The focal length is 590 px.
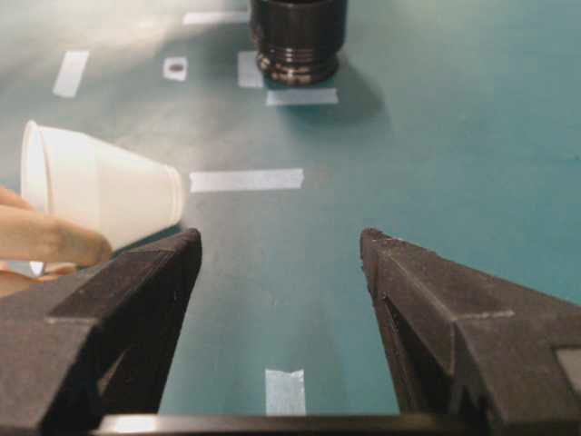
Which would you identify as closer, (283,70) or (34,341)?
(34,341)

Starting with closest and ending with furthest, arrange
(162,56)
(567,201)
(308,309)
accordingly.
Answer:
(308,309) → (567,201) → (162,56)

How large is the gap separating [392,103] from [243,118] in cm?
10.8

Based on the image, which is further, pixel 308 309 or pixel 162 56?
pixel 162 56

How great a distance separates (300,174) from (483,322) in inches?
11.40

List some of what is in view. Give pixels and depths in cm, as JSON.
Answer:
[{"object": "white cup", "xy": [100, 191], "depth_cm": 28.0}, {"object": "cup holder", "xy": [297, 36], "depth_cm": 40.6}]

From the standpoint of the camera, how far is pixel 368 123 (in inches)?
16.15

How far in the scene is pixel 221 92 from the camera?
17.16 inches

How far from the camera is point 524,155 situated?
1.270 feet

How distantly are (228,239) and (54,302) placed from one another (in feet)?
0.789

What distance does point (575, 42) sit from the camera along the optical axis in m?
0.487

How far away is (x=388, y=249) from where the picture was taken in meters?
0.129

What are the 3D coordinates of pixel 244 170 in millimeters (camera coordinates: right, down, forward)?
(-27, -36, 377)

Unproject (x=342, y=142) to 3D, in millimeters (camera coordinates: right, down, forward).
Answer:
(37, -57, 397)

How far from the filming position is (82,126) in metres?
0.407

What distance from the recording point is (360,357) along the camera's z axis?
0.288 m

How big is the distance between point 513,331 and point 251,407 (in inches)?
8.03

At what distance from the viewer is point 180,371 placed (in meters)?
0.283
